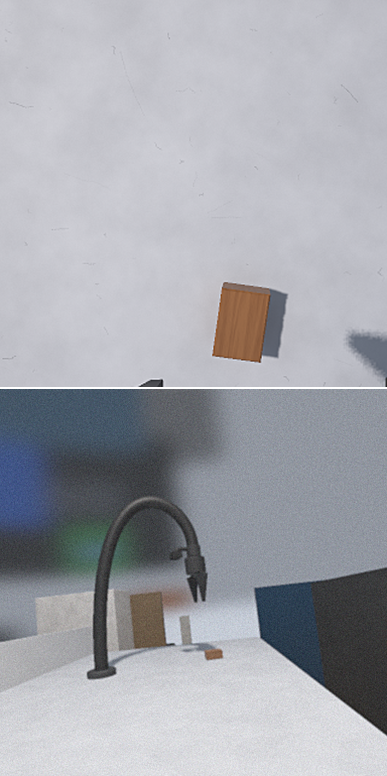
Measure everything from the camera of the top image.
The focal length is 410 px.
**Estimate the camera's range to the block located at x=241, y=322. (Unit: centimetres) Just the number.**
31.7

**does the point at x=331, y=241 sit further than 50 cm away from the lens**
no

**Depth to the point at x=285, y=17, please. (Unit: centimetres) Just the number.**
35.0

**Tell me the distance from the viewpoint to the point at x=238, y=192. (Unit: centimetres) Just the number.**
35.0

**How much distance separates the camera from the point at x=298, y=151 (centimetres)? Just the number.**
34.5

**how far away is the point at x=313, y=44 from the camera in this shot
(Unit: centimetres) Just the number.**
34.6

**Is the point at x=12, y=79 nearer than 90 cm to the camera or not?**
yes

